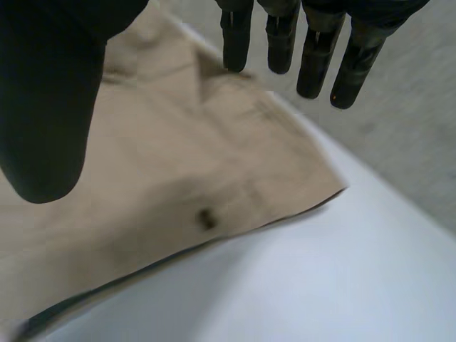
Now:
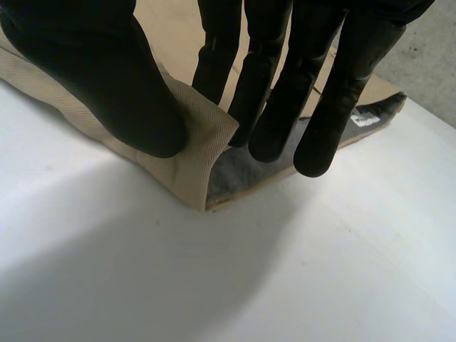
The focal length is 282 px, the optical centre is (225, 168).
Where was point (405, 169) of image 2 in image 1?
[355, 263]
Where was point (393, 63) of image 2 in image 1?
[352, 135]
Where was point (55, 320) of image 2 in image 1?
out of view
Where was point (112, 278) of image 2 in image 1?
out of view
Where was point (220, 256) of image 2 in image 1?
out of view
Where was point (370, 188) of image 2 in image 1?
[324, 293]
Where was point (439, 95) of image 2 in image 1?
[389, 166]
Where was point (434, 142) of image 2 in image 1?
[382, 220]
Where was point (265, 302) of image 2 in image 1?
out of view
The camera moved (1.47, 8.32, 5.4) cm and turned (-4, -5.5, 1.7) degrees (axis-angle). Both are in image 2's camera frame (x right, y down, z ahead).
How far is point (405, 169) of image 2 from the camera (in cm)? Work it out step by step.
In image 1: (355, 263)
Lens distortion: small
Corrected for the turn = (355, 263) rotated by (4, 5.5, -1.7) degrees = (389, 241)
Parallax in y = 241 - 169 = 72 px
Pixels from centre = 241 - 168 = 73 px
Depth = (focal length × move down - pixels from centre × move ahead) / parallax = (282 × 8.32 - 73 × 5.4) / 72 = (2346.24 - 394.2) / 72 = 1952.04 / 72 = 27.1 cm
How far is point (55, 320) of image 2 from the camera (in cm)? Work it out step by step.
In image 1: out of view, so can't triangulate
Depth ≈ 8.2 cm
